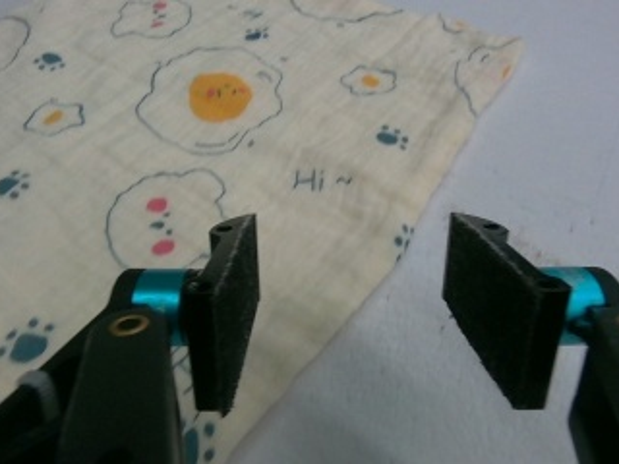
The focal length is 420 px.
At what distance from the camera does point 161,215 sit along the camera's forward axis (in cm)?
16.9

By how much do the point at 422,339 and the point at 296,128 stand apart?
0.11m

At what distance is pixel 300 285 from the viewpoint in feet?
0.49

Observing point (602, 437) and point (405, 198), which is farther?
point (405, 198)

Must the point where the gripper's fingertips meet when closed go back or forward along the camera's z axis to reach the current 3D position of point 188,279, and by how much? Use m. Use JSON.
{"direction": "back", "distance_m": 0.035}

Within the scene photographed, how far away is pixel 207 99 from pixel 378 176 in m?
0.10

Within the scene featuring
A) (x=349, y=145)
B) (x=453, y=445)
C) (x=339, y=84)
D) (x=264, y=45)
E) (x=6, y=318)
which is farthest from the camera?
(x=264, y=45)

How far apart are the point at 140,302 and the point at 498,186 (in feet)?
0.50

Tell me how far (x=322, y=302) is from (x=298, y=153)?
7.5 cm

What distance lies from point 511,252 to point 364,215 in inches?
3.55

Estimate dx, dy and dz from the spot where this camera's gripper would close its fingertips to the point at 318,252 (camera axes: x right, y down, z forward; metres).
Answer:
(-0.005, 0.001, 0.046)

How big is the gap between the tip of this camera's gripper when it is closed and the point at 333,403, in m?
0.05

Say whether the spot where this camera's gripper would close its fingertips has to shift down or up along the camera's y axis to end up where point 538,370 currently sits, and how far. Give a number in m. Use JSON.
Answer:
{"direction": "down", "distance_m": 0.017}

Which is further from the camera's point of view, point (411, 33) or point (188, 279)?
point (411, 33)

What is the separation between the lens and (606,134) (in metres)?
0.20

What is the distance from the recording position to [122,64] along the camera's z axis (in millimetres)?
237

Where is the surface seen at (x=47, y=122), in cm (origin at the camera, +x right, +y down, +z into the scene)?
(-13.0, -5.4, 20.6)

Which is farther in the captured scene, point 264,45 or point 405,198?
point 264,45

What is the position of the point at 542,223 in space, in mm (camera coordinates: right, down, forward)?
(92, -3, 165)

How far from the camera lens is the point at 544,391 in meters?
0.07

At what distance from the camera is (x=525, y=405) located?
0.242 ft

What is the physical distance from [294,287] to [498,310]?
3.21 inches

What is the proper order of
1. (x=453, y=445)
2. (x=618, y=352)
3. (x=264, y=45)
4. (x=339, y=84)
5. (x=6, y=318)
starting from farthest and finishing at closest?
(x=264, y=45)
(x=339, y=84)
(x=6, y=318)
(x=453, y=445)
(x=618, y=352)

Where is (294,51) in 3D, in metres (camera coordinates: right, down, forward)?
(-0.008, -0.105, 0.243)

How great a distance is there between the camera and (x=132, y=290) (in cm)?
7.7

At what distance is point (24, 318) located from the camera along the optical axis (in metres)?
0.14

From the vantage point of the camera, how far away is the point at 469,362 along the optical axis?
13.2cm
